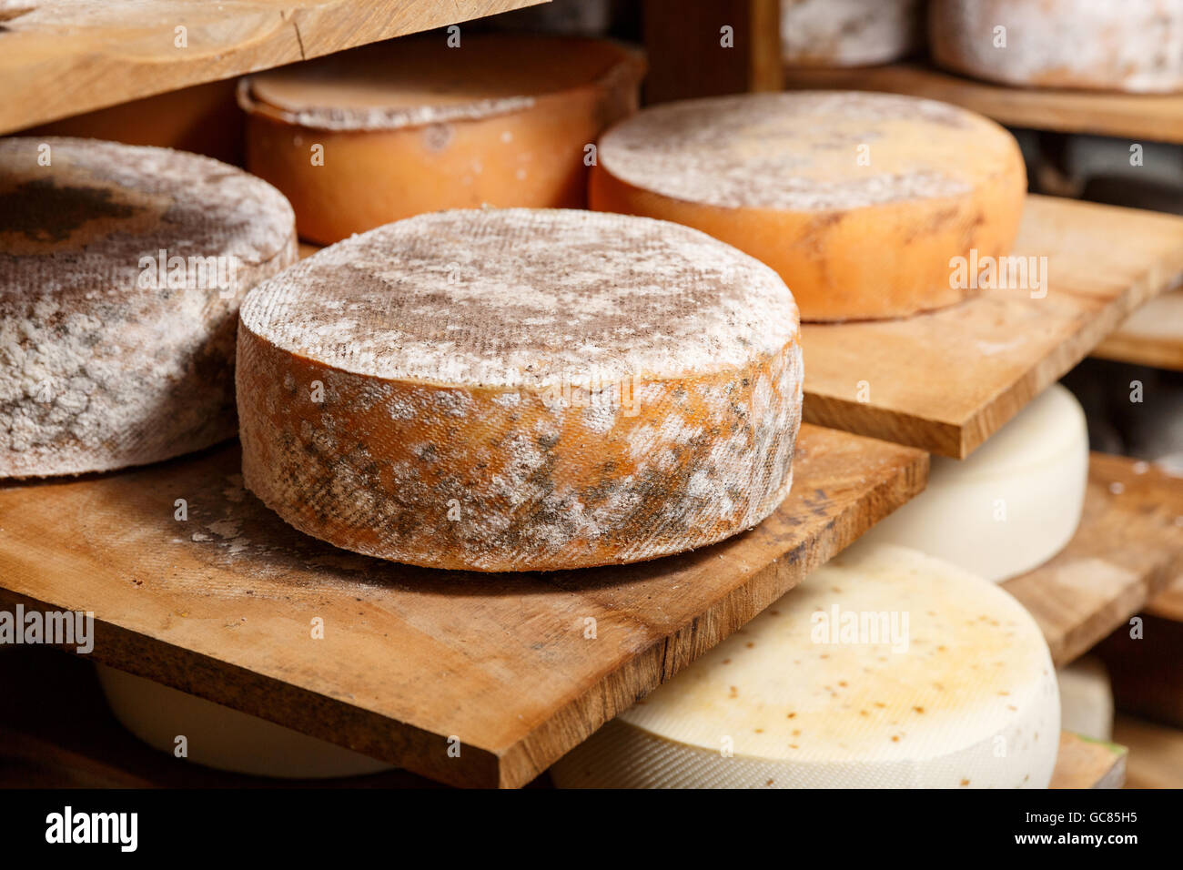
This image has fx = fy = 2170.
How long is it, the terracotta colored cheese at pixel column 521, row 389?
25.0 centimetres

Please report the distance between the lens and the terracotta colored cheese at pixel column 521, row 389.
92.5 centimetres

